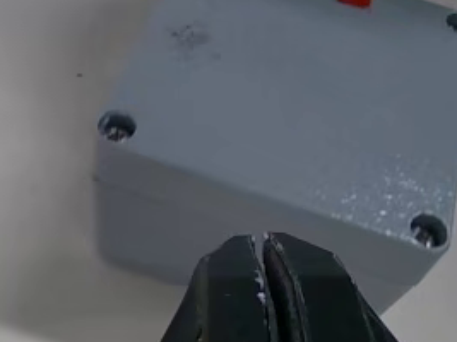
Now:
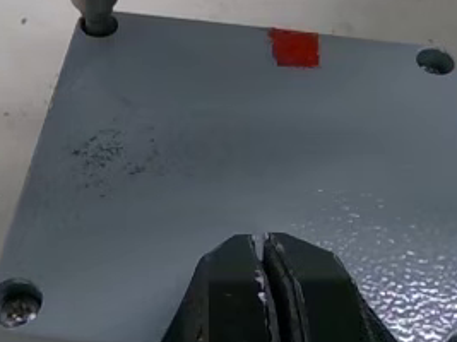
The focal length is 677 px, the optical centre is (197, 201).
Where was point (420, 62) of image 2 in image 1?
[449, 22]
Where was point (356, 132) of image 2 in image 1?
[387, 57]
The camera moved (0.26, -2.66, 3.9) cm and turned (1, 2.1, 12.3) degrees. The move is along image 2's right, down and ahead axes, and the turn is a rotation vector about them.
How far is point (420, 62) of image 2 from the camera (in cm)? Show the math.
Same point in image 1: (449, 22)
Lens distortion: small
With the camera's turn undone = (449, 22) rotated by (-1, -2.1, -12.3) degrees = (378, -10)
Disparity in y = -10 - 62 = -72 px
Pixels from centre = -10 - 201 = -211 px
Depth = (focal length * move down - pixels from centre * move ahead) / disparity = (677 * (-2.66) - (-211) * 3.9) / (-72) = (-1800.82 - (-822.9)) / (-72) = -977.92 / (-72) = 13.6 cm
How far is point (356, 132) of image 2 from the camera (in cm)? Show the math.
Same point in image 1: (387, 57)
Lens distortion: small
With the camera's turn undone = (387, 57) rotated by (-1, -2.1, -12.3) degrees = (327, 36)
Disparity in y = 36 - 132 = -96 px
Pixels from centre = 36 - 201 = -165 px
Depth = (focal length * move down - pixels from centre * move ahead) / disparity = (677 * (-2.66) - (-165) * 3.9) / (-96) = (-1800.82 - (-643.5)) / (-96) = -1157.32 / (-96) = 12.1 cm
